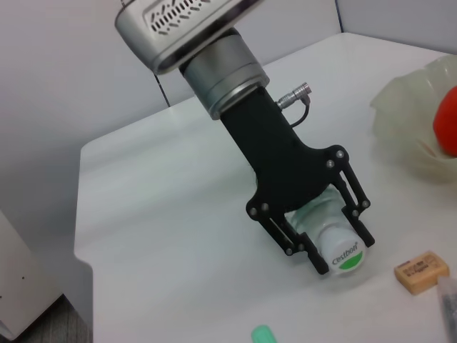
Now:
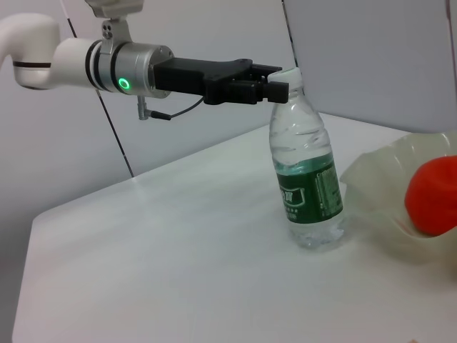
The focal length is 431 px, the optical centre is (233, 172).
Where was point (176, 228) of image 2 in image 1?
[213, 154]
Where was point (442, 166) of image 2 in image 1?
out of view
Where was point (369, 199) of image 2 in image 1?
[398, 123]
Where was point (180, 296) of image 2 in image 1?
[219, 215]
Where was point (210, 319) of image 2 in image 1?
[246, 234]
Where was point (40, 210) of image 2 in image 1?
[86, 139]
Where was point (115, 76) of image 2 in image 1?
moved
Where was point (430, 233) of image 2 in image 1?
[456, 154]
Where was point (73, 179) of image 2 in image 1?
[114, 110]
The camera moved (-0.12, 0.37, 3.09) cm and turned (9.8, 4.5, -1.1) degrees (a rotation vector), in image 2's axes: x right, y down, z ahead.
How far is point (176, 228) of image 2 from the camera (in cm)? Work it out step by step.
Same point in image 1: (213, 154)
Lens distortion: small
Corrected for the turn = (213, 154) rotated by (-9.8, -4.5, 1.1) degrees = (178, 227)
Shift in x = 178 - 176 = 2 px, too small to triangulate
Estimated depth: about 57.9 cm
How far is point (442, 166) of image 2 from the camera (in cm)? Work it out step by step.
Same point in image 1: out of view, so can't triangulate
Estimated depth: about 40.8 cm
